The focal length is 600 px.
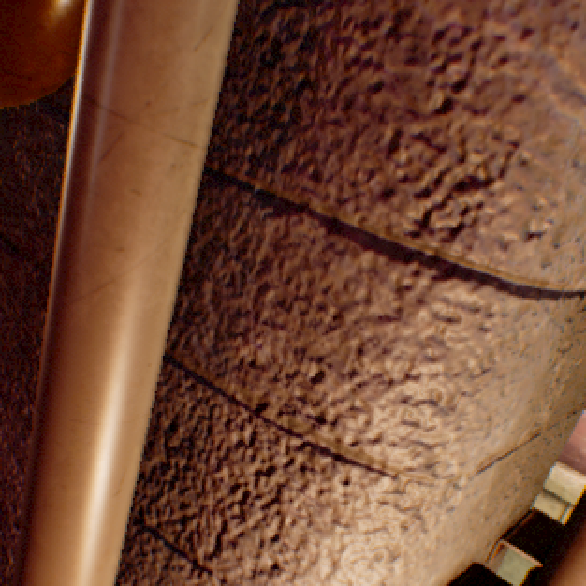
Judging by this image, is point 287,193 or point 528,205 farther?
point 287,193

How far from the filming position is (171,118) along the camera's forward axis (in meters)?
0.86

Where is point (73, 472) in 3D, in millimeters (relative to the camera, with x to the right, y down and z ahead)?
(-365, 304, 973)

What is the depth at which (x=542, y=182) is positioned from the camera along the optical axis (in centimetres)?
94

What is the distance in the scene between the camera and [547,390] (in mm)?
1351

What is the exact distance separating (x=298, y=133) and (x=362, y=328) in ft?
1.13

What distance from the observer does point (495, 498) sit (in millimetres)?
1439

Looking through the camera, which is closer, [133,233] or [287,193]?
[133,233]

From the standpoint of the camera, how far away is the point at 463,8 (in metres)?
0.93

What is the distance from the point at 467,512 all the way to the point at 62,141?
4.14ft

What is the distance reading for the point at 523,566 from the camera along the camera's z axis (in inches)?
374

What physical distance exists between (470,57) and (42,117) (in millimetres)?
1059

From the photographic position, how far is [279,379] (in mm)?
1118

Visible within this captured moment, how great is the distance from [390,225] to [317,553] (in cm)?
64

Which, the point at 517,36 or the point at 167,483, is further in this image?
the point at 167,483

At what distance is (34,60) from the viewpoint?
112 centimetres

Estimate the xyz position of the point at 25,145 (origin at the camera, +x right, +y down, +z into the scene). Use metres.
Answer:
(-0.66, -0.35, 1.61)

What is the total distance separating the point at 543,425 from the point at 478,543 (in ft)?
1.21

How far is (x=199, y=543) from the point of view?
125 centimetres

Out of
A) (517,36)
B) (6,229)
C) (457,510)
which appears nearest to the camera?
(517,36)

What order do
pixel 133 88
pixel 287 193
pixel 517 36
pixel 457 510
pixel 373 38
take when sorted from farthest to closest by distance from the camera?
pixel 457 510 > pixel 287 193 > pixel 373 38 > pixel 517 36 > pixel 133 88

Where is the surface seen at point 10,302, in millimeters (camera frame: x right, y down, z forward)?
(-775, 42, 1699)

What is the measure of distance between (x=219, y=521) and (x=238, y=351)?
1.23 feet
